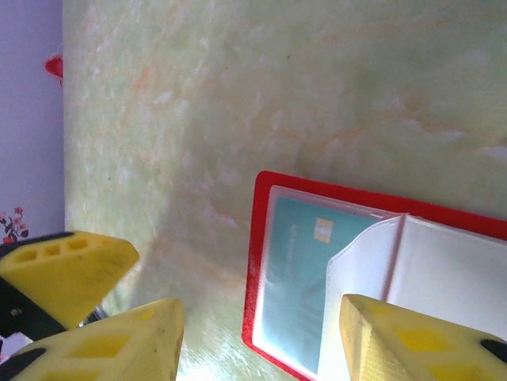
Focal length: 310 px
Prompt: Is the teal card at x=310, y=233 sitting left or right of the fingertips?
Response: right

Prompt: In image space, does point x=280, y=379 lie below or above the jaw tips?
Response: below

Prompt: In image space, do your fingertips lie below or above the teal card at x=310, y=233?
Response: below

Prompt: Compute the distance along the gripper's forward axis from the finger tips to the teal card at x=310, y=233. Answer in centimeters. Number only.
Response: 5.9

